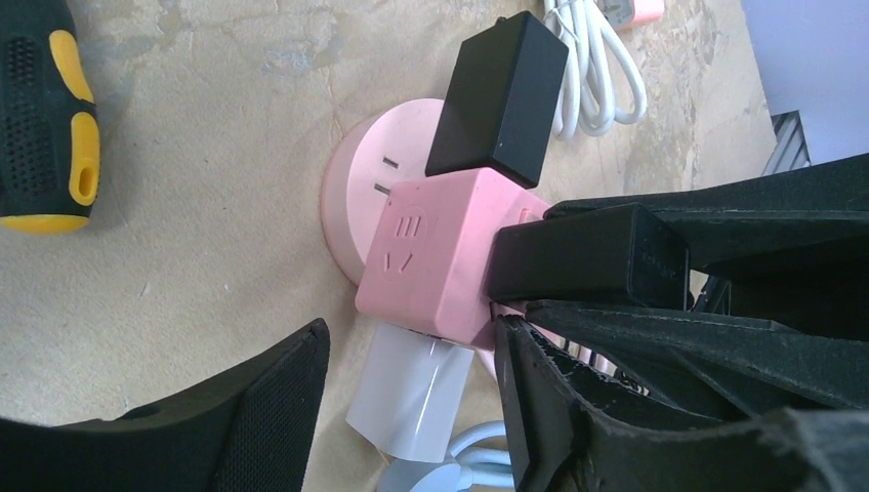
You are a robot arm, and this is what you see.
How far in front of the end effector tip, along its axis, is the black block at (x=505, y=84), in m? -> 0.085 m.
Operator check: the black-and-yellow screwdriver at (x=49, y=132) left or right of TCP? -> Left.
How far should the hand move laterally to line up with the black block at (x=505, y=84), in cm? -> 3.4 cm to the right.
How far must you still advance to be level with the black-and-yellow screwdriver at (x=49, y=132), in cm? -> 2.9 cm.
